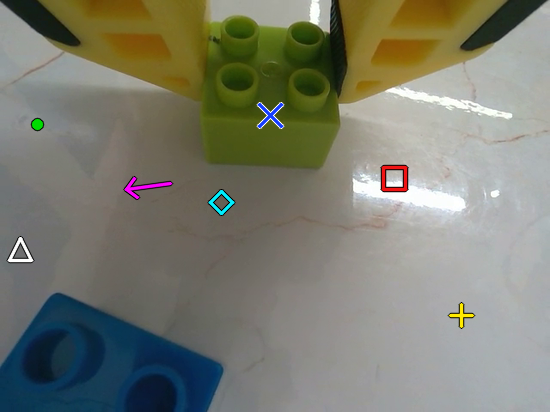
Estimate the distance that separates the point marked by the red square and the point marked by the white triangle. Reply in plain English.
3.7 inches
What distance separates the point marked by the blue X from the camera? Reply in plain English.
Around 3.0 inches.
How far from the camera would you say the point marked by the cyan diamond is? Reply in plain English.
Roughly 3.4 inches.
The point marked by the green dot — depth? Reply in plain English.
Its depth is about 3.5 inches.
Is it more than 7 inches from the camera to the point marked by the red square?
no
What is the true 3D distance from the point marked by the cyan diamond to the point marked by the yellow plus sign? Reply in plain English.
~2.6 inches
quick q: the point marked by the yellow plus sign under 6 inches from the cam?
yes
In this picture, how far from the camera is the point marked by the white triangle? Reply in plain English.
3.0 inches.
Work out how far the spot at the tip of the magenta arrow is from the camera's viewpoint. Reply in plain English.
Depth: 3.3 inches.
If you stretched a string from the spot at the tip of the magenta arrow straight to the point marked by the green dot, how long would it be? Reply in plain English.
I get 1.2 inches.
